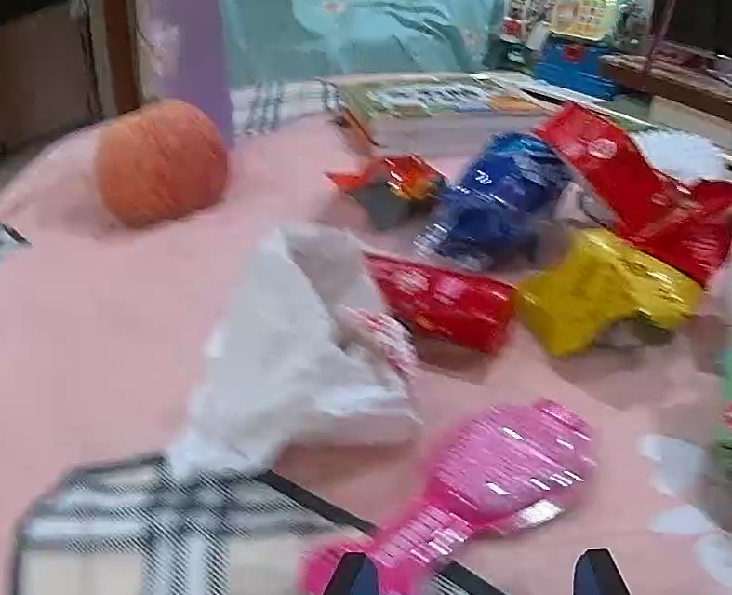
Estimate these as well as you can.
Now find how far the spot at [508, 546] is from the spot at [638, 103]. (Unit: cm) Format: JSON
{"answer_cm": 147.9}

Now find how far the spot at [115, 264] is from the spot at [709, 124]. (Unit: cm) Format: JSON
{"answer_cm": 128.9}

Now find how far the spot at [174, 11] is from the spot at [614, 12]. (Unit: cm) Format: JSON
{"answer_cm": 138.6}

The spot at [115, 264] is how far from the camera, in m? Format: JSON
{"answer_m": 0.324}

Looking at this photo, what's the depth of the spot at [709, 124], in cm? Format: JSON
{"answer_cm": 113.0}

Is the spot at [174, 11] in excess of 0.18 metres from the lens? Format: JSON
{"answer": true}

